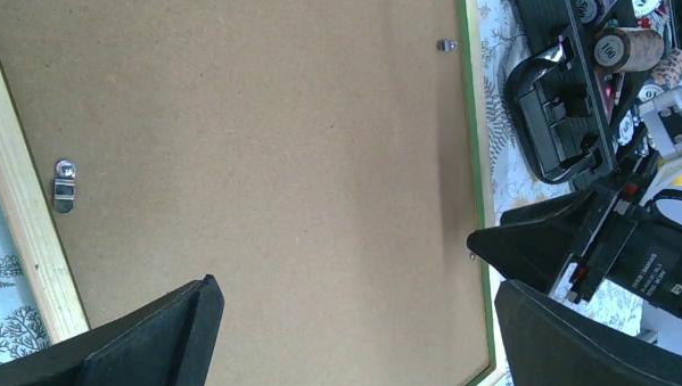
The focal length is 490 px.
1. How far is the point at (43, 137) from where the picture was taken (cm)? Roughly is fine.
22 cm from the camera.
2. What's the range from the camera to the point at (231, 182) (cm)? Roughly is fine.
27 cm or so.
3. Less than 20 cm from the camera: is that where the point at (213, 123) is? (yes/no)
No
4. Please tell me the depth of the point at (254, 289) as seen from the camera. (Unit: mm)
About 286 mm from the camera.
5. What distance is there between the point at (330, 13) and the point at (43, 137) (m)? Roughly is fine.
I'd say 0.17 m.
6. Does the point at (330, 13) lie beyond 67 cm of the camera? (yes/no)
No
